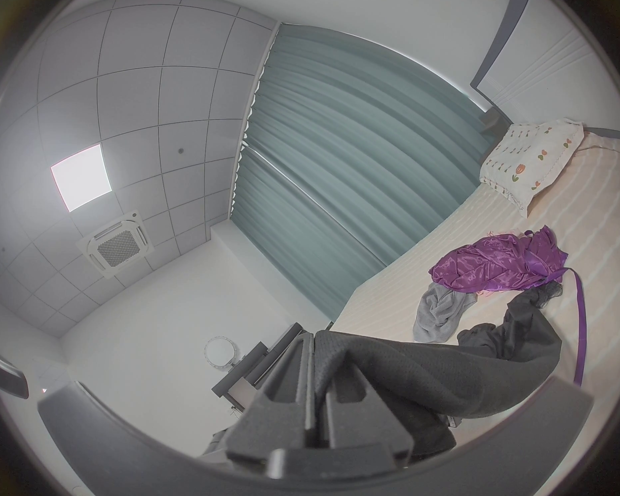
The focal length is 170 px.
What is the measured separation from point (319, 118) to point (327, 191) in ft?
2.588

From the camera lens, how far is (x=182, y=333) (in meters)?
2.210

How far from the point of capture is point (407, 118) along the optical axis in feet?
3.592

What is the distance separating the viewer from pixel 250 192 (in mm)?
2641

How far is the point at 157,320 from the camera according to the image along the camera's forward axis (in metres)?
2.130

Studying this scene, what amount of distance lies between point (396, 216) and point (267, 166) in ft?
5.713

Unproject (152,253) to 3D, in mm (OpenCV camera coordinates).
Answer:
(-2584, 85, 2239)

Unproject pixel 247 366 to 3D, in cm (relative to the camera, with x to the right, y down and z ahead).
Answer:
(-88.9, 167.7, 209.2)

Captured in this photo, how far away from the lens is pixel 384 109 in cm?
115.3

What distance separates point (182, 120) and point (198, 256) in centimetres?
241.0

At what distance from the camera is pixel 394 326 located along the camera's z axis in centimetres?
68.8

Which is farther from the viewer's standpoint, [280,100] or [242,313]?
[242,313]

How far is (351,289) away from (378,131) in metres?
1.942

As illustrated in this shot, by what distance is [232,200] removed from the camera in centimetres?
307.1

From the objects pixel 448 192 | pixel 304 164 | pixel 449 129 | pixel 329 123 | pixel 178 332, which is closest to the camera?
pixel 449 129

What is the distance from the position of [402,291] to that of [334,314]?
2.189m

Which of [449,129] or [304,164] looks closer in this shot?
[449,129]

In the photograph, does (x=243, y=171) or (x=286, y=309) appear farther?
(x=286, y=309)

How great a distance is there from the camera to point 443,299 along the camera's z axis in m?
0.432

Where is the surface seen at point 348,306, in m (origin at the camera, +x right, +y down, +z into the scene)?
(0.366, 0.556, 1.570)

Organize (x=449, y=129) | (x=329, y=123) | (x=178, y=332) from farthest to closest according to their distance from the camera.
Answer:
(x=178, y=332) > (x=329, y=123) > (x=449, y=129)

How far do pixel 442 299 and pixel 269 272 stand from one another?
2900 millimetres

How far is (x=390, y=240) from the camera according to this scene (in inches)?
67.49
